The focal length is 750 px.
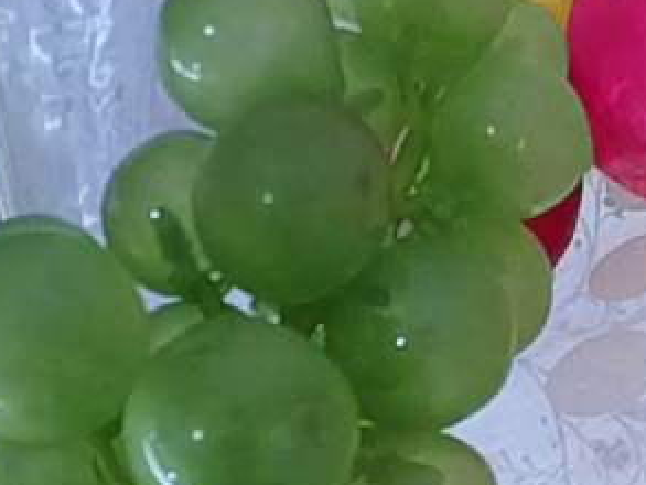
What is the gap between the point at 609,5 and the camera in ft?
0.567

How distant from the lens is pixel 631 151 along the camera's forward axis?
178 millimetres

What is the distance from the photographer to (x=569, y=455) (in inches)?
11.88

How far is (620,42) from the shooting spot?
0.170 meters

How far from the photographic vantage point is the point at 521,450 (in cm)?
31.6

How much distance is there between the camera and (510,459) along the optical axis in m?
0.319

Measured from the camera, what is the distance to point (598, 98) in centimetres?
17.9

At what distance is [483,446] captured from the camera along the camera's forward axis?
0.326 metres
